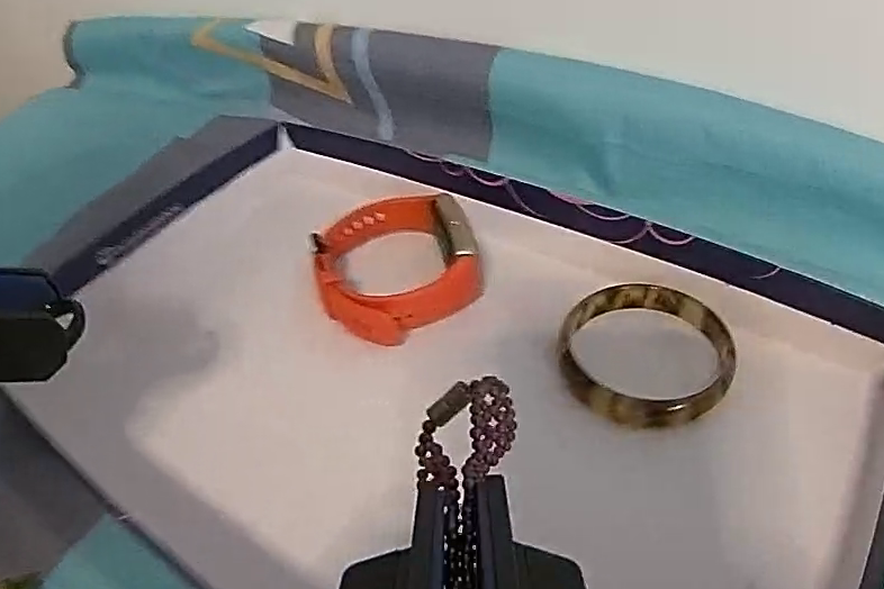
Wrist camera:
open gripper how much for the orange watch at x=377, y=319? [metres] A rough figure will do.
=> I'd say 0.06 m.
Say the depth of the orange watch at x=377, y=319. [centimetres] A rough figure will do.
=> 24 cm, roughly.
